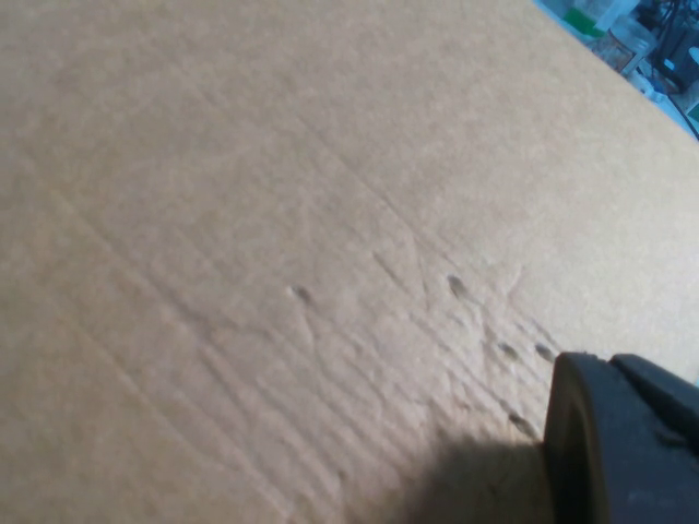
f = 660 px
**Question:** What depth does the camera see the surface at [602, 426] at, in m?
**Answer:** 0.091 metres.

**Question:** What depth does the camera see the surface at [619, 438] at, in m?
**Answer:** 0.089 metres.

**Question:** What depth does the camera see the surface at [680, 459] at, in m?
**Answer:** 0.085 metres.

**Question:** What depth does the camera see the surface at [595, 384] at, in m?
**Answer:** 0.104 metres.

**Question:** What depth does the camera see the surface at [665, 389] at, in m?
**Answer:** 0.103 metres.

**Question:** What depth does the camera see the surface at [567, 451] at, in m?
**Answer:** 0.109 metres.

